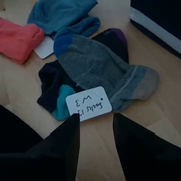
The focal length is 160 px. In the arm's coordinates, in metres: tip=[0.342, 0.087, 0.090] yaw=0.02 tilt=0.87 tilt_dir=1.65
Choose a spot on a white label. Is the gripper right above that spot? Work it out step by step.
White label: at (88, 103)
Where the gripper would land: (95, 146)
Error right in the picture ~ -0.007 m
Error up in the picture ~ 0.048 m
Picture right, in the arm's axes = (cos(yaw), sin(yaw)) = (cos(0.02), sin(0.02)) = (1.000, 0.020)
Picture up, in the arm's axes = (-sin(yaw), cos(yaw)) = (-0.020, 1.000)
Move = error right * picture right + error up * picture up = -0.007 * (1.000, 0.020) + 0.048 * (-0.020, 1.000) = (-0.008, 0.048) m
New position = tip + move = (0.342, 0.087) + (-0.008, 0.048) = (0.334, 0.135) m
Distance to move = sqrt((-0.008)**2 + 0.048**2) = 0.049 m
Lined up (within 0.02 m)? 0.049 >= 0.02, so no
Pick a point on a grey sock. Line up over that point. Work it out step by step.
Grey sock: at (102, 70)
Where the gripper would land: (95, 146)
Error right in the picture ~ 0.013 m
Error up in the picture ~ 0.095 m
Picture right, in the arm's axes = (cos(yaw), sin(yaw)) = (cos(0.02), sin(0.02)) = (1.000, 0.020)
Picture up, in the arm's axes = (-sin(yaw), cos(yaw)) = (-0.020, 1.000)
Move = error right * picture right + error up * picture up = 0.013 * (1.000, 0.020) + 0.095 * (-0.020, 1.000) = (0.011, 0.095) m
New position = tip + move = (0.342, 0.087) + (0.011, 0.095) = (0.353, 0.182) m
Distance to move = sqrt(0.011**2 + 0.095**2) = 0.096 m
Already lined up (within 0.02 m)? 0.096 >= 0.02, so no
